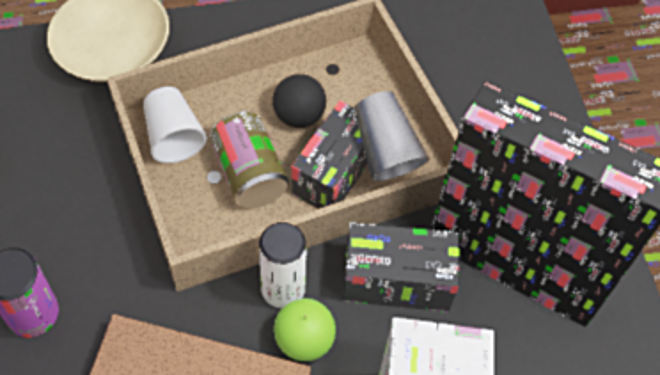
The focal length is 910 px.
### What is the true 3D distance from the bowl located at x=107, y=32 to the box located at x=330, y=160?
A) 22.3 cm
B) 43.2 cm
B

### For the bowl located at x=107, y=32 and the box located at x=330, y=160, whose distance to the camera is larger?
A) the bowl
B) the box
A

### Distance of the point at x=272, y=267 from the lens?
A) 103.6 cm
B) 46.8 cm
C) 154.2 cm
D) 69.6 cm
A

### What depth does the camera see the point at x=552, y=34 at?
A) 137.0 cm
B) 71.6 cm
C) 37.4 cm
A

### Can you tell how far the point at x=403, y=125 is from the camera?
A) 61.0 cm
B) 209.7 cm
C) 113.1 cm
C

